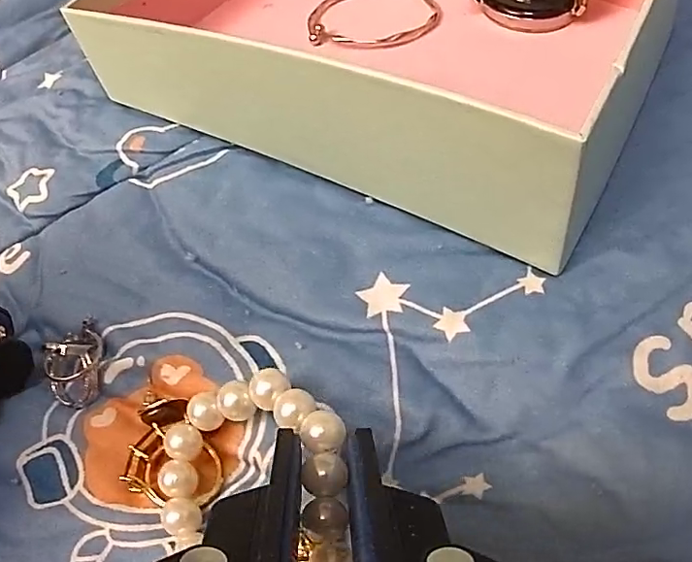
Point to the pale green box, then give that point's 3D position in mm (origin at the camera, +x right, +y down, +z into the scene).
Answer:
(351,119), at (2, -42, 153)

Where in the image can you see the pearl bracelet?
(224,413)

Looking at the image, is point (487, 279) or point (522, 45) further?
point (522, 45)

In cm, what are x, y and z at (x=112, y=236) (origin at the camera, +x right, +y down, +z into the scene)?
(-7.8, -1.5, 18.8)

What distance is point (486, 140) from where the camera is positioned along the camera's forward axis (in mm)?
130

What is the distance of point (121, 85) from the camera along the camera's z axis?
0.218 metres

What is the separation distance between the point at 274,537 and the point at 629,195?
13.7cm

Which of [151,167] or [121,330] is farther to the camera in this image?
[151,167]

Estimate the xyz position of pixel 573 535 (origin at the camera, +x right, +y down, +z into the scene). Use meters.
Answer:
(0.050, 0.055, 0.115)

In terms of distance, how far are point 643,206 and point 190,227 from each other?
13.8cm

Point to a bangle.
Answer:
[373, 16]

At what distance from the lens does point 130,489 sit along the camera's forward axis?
0.137 metres

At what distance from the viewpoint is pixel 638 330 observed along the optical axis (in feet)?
0.453

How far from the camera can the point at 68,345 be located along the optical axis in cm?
16.3

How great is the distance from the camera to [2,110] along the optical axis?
241mm

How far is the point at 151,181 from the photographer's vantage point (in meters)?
0.200

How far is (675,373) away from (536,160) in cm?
6.3

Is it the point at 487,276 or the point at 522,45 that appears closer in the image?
the point at 487,276

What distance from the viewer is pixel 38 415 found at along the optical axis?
0.153m

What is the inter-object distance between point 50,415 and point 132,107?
134 mm
